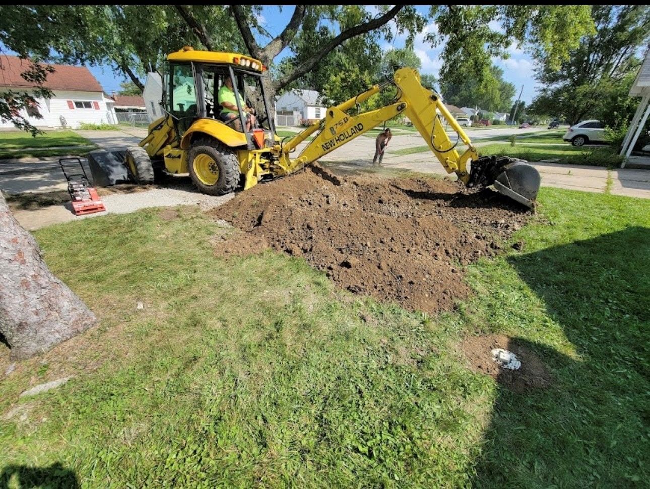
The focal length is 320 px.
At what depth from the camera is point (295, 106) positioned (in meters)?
48.4

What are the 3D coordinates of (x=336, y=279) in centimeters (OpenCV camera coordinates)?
(14, 41, 381)

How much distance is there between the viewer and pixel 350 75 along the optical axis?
1163cm

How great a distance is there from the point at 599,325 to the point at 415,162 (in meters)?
10.2

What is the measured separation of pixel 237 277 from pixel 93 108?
40.7 meters

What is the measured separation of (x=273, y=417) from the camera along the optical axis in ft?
7.52

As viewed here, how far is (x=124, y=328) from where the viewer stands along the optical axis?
2936mm

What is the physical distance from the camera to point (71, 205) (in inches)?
242

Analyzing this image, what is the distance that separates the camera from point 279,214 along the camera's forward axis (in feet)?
17.0

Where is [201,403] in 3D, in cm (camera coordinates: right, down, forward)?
(-91, 118, 236)

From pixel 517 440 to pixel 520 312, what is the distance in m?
1.54

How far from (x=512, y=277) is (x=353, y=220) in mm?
2236

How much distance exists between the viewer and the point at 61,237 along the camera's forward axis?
15.3 ft

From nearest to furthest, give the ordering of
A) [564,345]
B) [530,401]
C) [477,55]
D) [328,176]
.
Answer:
1. [530,401]
2. [564,345]
3. [328,176]
4. [477,55]

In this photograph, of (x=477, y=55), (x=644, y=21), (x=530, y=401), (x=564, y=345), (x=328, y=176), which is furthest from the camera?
(x=644, y=21)

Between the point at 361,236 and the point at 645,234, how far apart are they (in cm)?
463

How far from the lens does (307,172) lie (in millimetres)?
7031

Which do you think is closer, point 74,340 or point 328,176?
point 74,340

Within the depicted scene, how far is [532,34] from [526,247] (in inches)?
313

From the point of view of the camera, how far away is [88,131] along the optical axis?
27.4 metres

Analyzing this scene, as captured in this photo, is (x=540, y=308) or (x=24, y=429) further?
(x=540, y=308)

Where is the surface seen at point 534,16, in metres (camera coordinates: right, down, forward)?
(5.62, -6.11, 8.55)

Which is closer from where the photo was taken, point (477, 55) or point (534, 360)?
point (534, 360)
